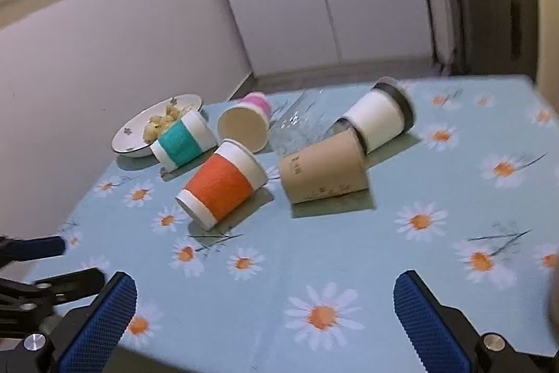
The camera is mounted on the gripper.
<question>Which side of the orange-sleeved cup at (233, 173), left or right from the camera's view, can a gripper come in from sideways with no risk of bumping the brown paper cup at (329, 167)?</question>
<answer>left</answer>
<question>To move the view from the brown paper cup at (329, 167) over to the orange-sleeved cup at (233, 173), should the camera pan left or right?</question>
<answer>left</answer>
